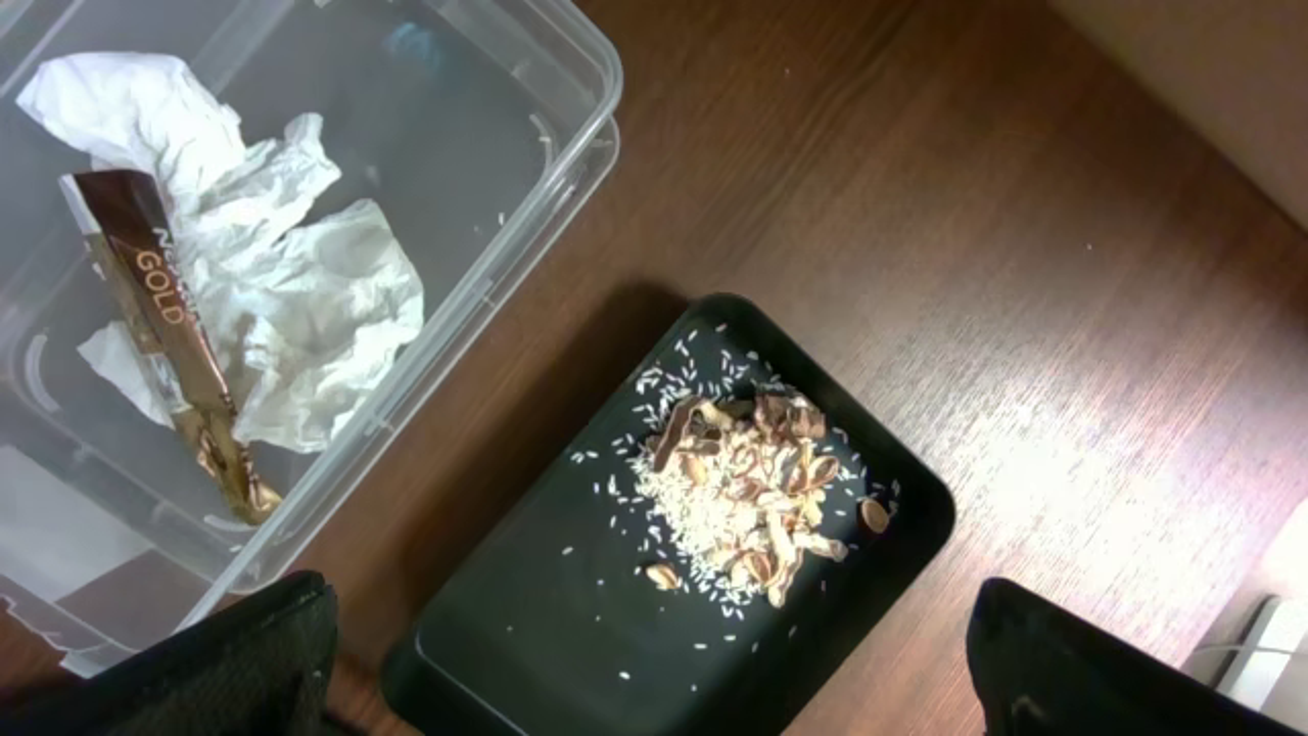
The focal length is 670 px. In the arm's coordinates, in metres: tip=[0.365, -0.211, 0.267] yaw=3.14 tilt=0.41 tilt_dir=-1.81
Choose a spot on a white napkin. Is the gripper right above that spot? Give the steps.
White napkin: pixel (307, 293)
Going straight down, the gripper lands at: (600, 416)
Gap right in the image ~ -0.145 m
Gap up in the image ~ 0.062 m
Image right, in the arm's axes = (cos(yaw), sin(yaw)) = (cos(3.14), sin(3.14)) = (-1.000, 0.002)
Image up, in the arm's axes = (-sin(yaw), cos(yaw)) = (-0.002, -1.000)
Move = gap right * image right + gap up * image up = -0.145 * (-1.000, 0.002) + 0.062 * (-0.002, -1.000) = (0.145, -0.062) m
Goal = tip + move = (0.365, -0.211) + (0.145, -0.062) = (0.510, -0.273) m
Length of the move = sqrt(0.145**2 + (-0.062)**2) = 0.158 m
Lined up (within 0.02 m)? 0.158 >= 0.02, so no
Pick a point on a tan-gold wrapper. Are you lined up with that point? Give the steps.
Tan-gold wrapper: pixel (115, 203)
Going straight down, the gripper lands at: (600, 416)
Gap right in the image ~ -0.207 m
Gap up in the image ~ 0.096 m
Image right, in the arm's axes = (cos(yaw), sin(yaw)) = (cos(3.14), sin(3.14)) = (-1.000, 0.002)
Image up, in the arm's axes = (-sin(yaw), cos(yaw)) = (-0.002, -1.000)
Move = gap right * image right + gap up * image up = -0.207 * (-1.000, 0.002) + 0.096 * (-0.002, -1.000) = (0.207, -0.096) m
Goal = tip + move = (0.365, -0.211) + (0.207, -0.096) = (0.572, -0.307) m
Length of the move = sqrt(0.207**2 + (-0.096)**2) = 0.228 m
Lined up (within 0.02 m)? 0.228 >= 0.02, so no
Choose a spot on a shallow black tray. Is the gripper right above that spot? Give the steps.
Shallow black tray: pixel (546, 620)
Going straight down, the gripper lands at: (600, 416)
Gap right in the image ~ -0.030 m
Gap up in the image ~ -0.116 m
Image right, in the arm's axes = (cos(yaw), sin(yaw)) = (cos(3.14), sin(3.14)) = (-1.000, 0.002)
Image up, in the arm's axes = (-sin(yaw), cos(yaw)) = (-0.002, -1.000)
Move = gap right * image right + gap up * image up = -0.030 * (-1.000, 0.002) + (-0.116) * (-0.002, -1.000) = (0.030, 0.116) m
Goal = tip + move = (0.365, -0.211) + (0.030, 0.116) = (0.395, -0.095) m
Length of the move = sqrt(0.030**2 + 0.116**2) = 0.120 m
Lined up (within 0.02 m)? 0.120 >= 0.02, so no
